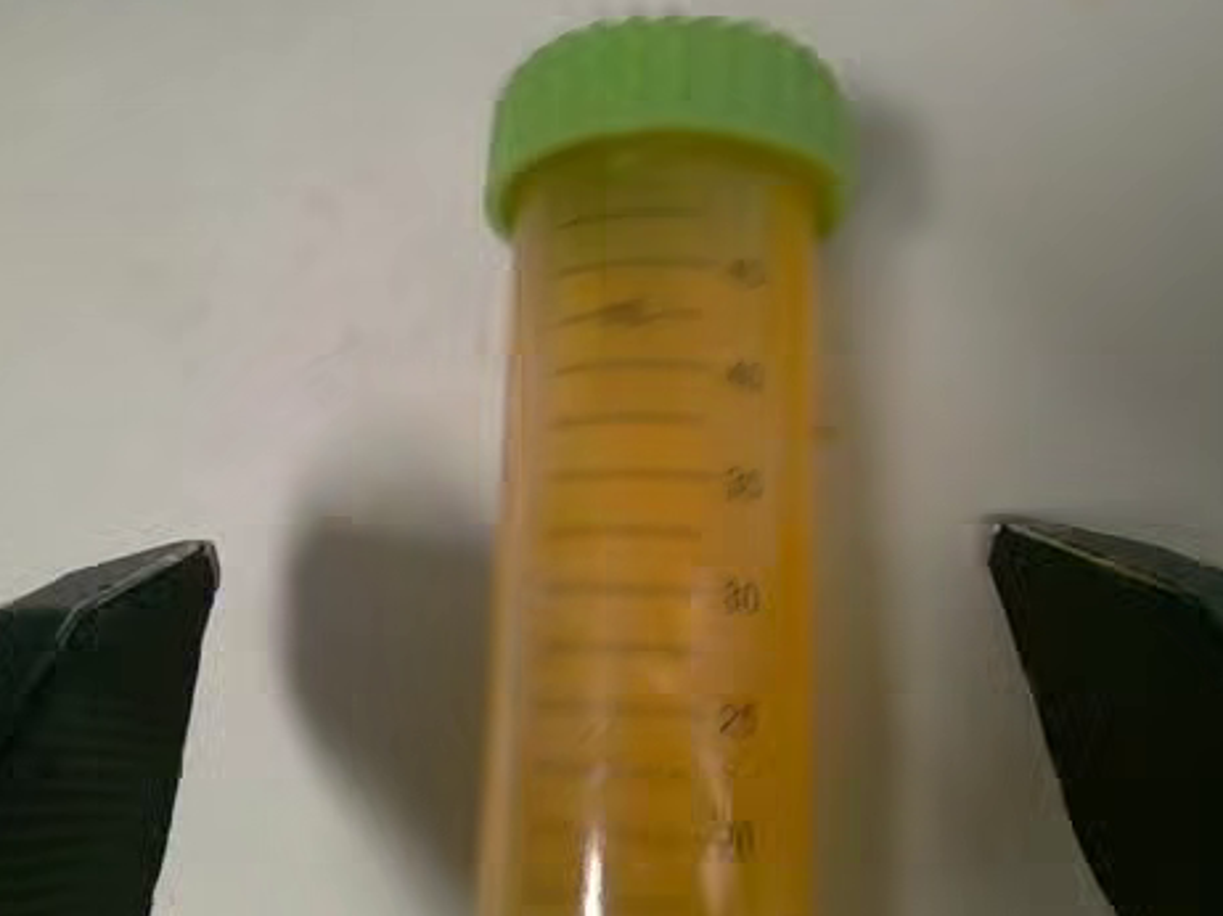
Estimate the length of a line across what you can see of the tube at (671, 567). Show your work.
Actual size ≈ 2.9 cm
Edge pixels: (498, 565), (816, 569)
Size in pixels = √((816 - 498)² + (569 - 565)²) = 318 px
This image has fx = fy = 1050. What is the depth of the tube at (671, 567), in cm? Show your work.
Distance from the camera = focal length · actual size / size in pixels = 1050 · 2.9 / 318 = 9.6 cm
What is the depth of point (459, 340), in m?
0.123
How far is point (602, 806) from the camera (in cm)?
8.6
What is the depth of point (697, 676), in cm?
8.7
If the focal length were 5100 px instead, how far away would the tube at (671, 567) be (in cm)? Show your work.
Distance from the camera = focal length · actual size / size in pixels = 5100 · 2.9 / 318 = 46.5 cm
